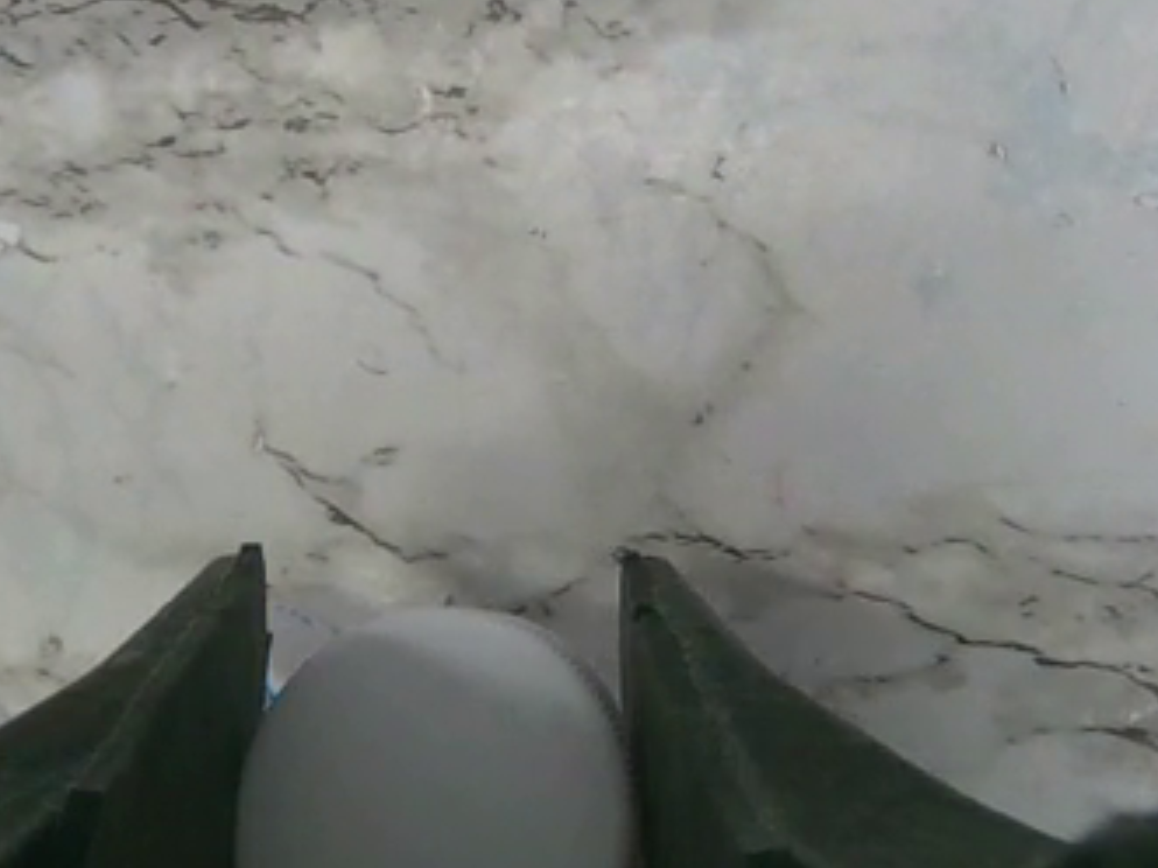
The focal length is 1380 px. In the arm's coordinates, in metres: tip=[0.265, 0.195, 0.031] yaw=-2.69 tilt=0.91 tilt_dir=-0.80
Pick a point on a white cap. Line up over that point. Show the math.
White cap: at (439, 817)
Spot straight below the gripper: (453, 595)
Offset right in the picture ~ 0.013 m
Offset up in the picture ~ -0.014 m
Picture right, in the arm's axes = (cos(yaw), sin(yaw)) = (cos(-2.69), sin(-2.69)) = (-0.900, -0.436)
Picture up, in the arm's axes = (-sin(yaw), cos(yaw)) = (0.436, -0.900)
Move = offset right * picture right + offset up * picture up = 0.013 * (-0.900, -0.436) + (-0.014) * (0.436, -0.900) = (-0.018, 0.007) m
New position = tip + move = (0.265, 0.195) + (-0.018, 0.007) = (0.247, 0.202) m
Distance to move = sqrt((-0.018)**2 + 0.007**2) = 0.019 m
Lined up to begin with (within 0.02 m)? 0.019 < 0.02, so yes
